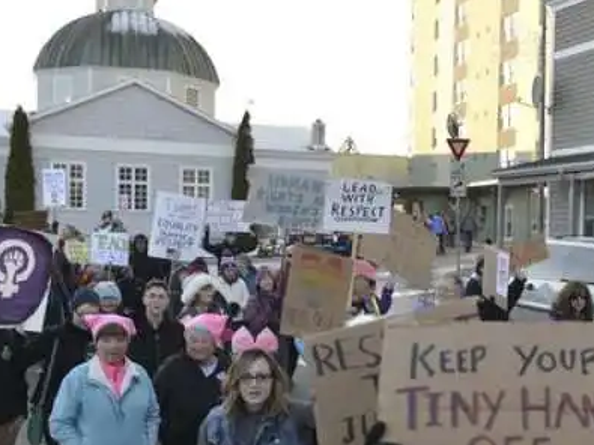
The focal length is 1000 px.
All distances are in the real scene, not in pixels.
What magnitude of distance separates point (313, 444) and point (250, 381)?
0.53 metres

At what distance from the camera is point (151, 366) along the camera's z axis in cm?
750

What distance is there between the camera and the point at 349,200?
33.0 feet

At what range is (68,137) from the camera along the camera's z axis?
5296 centimetres

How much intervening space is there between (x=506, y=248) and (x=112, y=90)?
45560 mm

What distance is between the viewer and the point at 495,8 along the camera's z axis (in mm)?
66615

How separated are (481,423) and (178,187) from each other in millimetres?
52259

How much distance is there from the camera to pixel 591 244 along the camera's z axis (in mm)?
15212

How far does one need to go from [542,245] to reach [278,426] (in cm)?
577

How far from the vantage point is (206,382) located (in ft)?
20.1

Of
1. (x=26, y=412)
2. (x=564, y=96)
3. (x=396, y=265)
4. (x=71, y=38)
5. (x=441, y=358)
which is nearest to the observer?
(x=441, y=358)

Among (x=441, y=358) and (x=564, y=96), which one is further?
(x=564, y=96)

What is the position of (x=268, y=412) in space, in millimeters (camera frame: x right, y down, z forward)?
(-128, 848, 4419)

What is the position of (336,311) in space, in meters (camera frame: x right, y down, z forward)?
(0.25, 0.58, 6.38)

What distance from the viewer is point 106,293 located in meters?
7.14

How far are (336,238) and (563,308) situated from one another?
27.2m

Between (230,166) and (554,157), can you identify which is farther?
(230,166)

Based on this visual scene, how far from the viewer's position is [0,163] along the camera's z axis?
54.5 metres

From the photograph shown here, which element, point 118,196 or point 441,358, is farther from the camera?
point 118,196

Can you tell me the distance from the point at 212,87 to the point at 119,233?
56.6 meters

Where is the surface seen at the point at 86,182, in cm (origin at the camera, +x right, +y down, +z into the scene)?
(-1087, -202, 5299)

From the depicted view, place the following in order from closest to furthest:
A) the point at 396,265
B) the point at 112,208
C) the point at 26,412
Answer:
the point at 26,412, the point at 396,265, the point at 112,208

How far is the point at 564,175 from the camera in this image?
2366cm
